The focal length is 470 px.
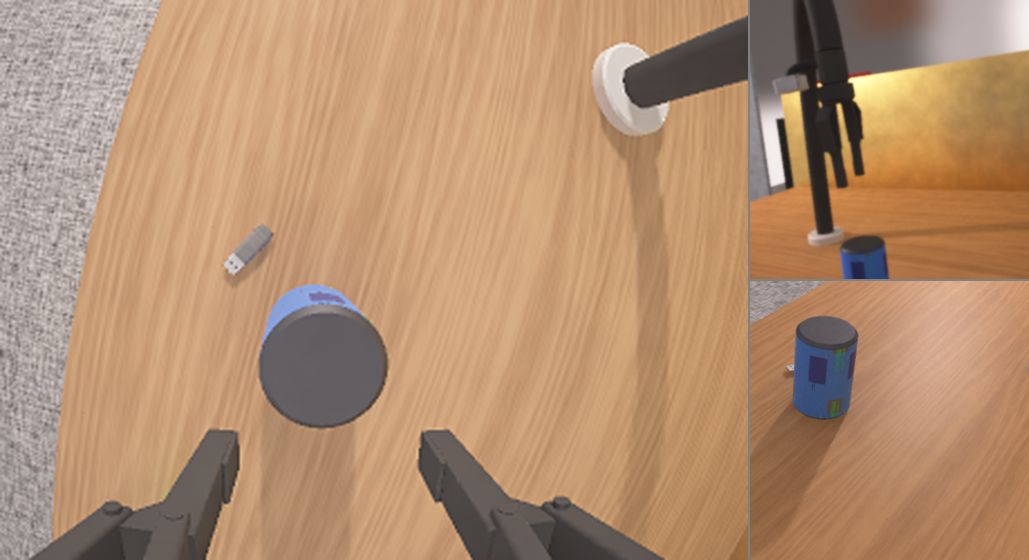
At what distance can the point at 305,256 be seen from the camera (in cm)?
35.7

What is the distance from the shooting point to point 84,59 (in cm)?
96.7

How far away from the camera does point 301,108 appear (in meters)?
0.35

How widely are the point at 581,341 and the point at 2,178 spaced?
1.34 metres

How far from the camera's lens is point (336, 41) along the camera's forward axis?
0.34 meters

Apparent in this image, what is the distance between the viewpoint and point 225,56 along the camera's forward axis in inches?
12.99

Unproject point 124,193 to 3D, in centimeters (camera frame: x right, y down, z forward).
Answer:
(-19.3, -6.9, 32.6)

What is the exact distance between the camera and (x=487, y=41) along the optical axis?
368mm

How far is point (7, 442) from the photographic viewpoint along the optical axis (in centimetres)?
101.4

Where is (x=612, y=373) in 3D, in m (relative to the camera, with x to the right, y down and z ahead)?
(0.240, 0.090, 0.423)

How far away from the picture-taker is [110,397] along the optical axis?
338 mm

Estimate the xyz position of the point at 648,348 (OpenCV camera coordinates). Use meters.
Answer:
(0.287, 0.069, 0.430)

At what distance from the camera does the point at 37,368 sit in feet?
3.34
